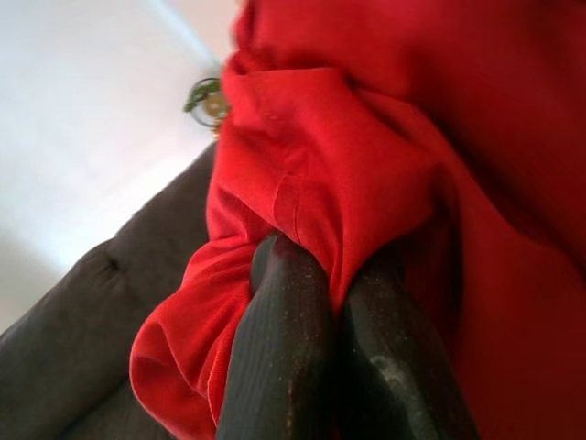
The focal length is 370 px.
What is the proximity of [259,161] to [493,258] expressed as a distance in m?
0.058

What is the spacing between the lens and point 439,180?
0.074 meters

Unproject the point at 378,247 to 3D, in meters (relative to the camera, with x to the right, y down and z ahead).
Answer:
(0.015, 0.005, 0.067)

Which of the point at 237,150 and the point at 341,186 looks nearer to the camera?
the point at 341,186

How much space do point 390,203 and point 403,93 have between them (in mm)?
27

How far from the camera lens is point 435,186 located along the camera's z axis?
2.90 inches

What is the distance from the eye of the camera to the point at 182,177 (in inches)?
23.14

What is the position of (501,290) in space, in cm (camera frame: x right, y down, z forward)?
(4.3, 1.5, 7.7)

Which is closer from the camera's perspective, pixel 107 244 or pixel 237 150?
pixel 237 150

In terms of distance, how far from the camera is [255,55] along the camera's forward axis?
101mm

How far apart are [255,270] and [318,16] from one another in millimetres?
61

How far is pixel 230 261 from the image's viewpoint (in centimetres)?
11.5

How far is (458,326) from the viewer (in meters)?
0.078

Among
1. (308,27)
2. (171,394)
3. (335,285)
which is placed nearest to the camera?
(335,285)

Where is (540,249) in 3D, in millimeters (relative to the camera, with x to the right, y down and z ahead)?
(52, 7, 78)

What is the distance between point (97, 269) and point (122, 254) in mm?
63

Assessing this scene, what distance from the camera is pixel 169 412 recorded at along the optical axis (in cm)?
11.0

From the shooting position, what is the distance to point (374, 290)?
0.062 metres

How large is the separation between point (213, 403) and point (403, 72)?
0.090 meters

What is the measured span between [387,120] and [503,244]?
0.115 feet

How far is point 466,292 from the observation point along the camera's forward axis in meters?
0.078

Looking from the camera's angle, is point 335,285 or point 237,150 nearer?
point 335,285

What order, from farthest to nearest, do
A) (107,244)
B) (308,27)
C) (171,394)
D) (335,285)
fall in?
(107,244) → (171,394) → (308,27) → (335,285)
